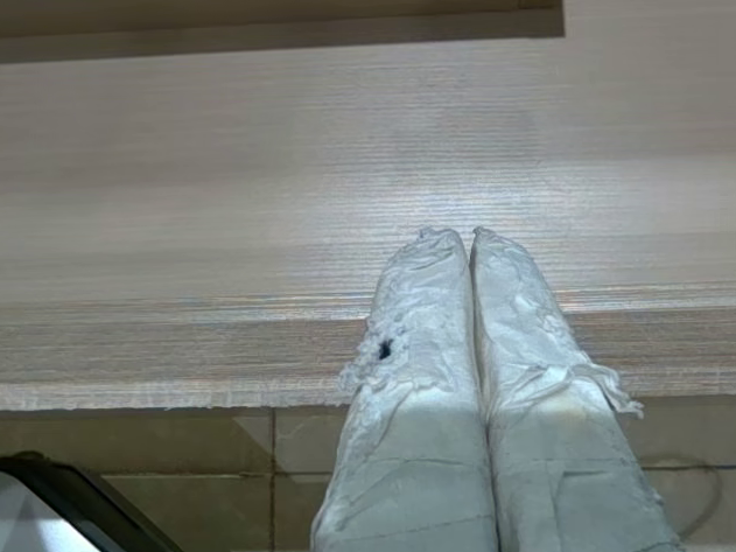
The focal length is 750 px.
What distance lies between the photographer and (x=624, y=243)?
0.320m

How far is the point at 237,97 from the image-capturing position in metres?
0.353

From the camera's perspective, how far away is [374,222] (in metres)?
0.335

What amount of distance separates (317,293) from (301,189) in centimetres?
4.8

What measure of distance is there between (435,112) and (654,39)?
0.104m

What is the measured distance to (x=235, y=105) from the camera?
35.2 centimetres

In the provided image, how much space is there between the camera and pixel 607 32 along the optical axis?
0.339m

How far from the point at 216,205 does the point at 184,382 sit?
0.084 metres

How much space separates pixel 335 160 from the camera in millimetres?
342

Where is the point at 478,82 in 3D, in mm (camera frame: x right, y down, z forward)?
(50, -87, 342)

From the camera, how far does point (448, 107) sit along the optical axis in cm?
34.1

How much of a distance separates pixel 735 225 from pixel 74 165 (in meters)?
0.295

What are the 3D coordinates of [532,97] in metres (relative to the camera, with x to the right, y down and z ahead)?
(0.074, -0.080, 0.338)

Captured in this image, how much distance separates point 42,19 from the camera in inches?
14.01

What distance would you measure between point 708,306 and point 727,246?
3.7 cm

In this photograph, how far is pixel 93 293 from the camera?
341 mm

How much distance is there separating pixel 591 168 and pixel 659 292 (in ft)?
0.202

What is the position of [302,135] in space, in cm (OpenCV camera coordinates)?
(-2.9, -6.3, 34.6)
